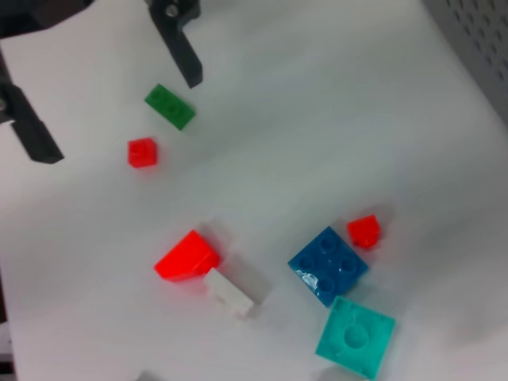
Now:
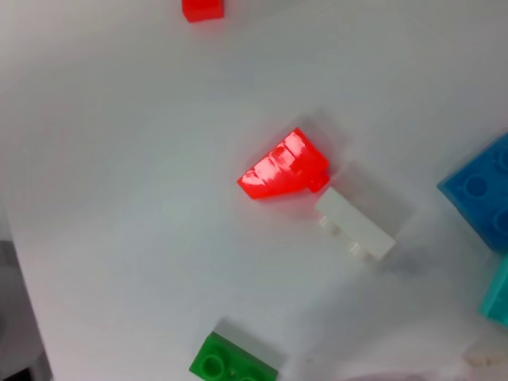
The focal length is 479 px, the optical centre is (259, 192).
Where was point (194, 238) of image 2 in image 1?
[129, 311]
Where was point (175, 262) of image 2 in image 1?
[115, 329]
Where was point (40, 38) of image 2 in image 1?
[42, 183]
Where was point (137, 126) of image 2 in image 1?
[98, 236]
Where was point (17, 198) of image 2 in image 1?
[16, 288]
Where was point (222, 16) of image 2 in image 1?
[155, 163]
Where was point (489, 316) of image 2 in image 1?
[316, 353]
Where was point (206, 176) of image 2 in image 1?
[140, 267]
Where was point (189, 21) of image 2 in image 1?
[134, 168]
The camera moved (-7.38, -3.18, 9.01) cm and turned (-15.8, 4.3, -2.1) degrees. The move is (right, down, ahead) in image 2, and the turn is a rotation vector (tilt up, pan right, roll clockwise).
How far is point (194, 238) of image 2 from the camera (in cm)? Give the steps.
In image 1: (129, 311)
Lens distortion: small
Without the rotation = (129, 311) rotated by (15.8, -4.3, 2.1) degrees = (92, 172)
Parallax in x = 92 - 194 = -102 px
Pixels from centre = 92 - 259 = -167 px
Depth = (focal length * move right - pixels from centre * move ahead) / parallax = (479 * (-7.38) - (-167) * 9.01) / (-102) = (-3535.02 - (-1504.67)) / (-102) = -2030.35 / (-102) = 19.9 cm
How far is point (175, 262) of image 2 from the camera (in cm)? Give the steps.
In image 1: (115, 329)
Lens distortion: small
Without the rotation = (115, 329) rotated by (15.8, -4.3, 2.1) degrees = (78, 189)
Parallax in x = 78 - 175 = -97 px
Pixels from centre = 78 - 259 = -181 px
Depth = (focal length * move right - pixels from centre * move ahead) / parallax = (479 * (-7.38) - (-181) * 9.01) / (-97) = (-3535.02 - (-1630.81)) / (-97) = -1904.21 / (-97) = 19.6 cm
